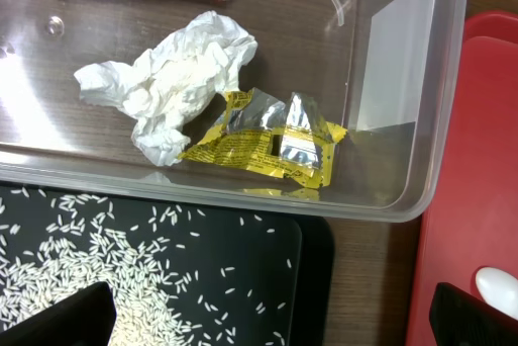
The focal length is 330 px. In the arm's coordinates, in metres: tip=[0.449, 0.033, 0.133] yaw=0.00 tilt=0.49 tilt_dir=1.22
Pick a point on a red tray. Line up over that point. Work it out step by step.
Red tray: pixel (511, 218)
Going straight down, the gripper lands at: (238, 232)
Error right in the picture: about 0.234 m
Error up in the picture: about 0.006 m
Picture right, in the arm's axes = (cos(yaw), sin(yaw)) = (cos(0.00), sin(0.00)) = (1.000, 0.000)
Picture up, in the arm's axes = (-sin(yaw), cos(yaw)) = (0.000, 1.000)
Move = error right * picture right + error up * picture up = 0.234 * (1.000, 0.000) + 0.006 * (0.000, 1.000) = (0.234, 0.006) m
Goal = tip + move = (0.449, 0.033) + (0.234, 0.006) = (0.683, 0.039) m
Length of the move = sqrt(0.234^2 + 0.006^2) = 0.234 m
Lined up before moving (within 0.02 m)? 0.234 >= 0.02, so no
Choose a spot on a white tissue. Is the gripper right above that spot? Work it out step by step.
White tissue: pixel (161, 90)
Going straight down, the gripper lands at: (238, 232)
Error right in the picture: about -0.048 m
Error up in the picture: about 0.088 m
Picture right, in the arm's axes = (cos(yaw), sin(yaw)) = (cos(0.00), sin(0.00)) = (1.000, 0.000)
Picture up, in the arm's axes = (-sin(yaw), cos(yaw)) = (0.000, 1.000)
Move = error right * picture right + error up * picture up = -0.048 * (1.000, 0.000) + 0.088 * (0.000, 1.000) = (-0.048, 0.088) m
Goal = tip + move = (0.449, 0.033) + (-0.048, 0.088) = (0.401, 0.121) m
Length of the move = sqrt((-0.048)^2 + 0.088^2) = 0.100 m
Lined up (within 0.02 m)? 0.100 >= 0.02, so no
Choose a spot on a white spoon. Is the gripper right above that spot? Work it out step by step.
White spoon: pixel (500, 287)
Going straight down, the gripper lands at: (238, 232)
Error right in the picture: about 0.218 m
Error up in the picture: about -0.052 m
Picture right, in the arm's axes = (cos(yaw), sin(yaw)) = (cos(0.00), sin(0.00)) = (1.000, 0.000)
Picture up, in the arm's axes = (-sin(yaw), cos(yaw)) = (0.000, 1.000)
Move = error right * picture right + error up * picture up = 0.218 * (1.000, 0.000) + (-0.052) * (0.000, 1.000) = (0.218, -0.052) m
Goal = tip + move = (0.449, 0.033) + (0.218, -0.052) = (0.667, -0.019) m
Length of the move = sqrt(0.218^2 + (-0.052)^2) = 0.224 m
Lined up (within 0.02 m)? 0.224 >= 0.02, so no
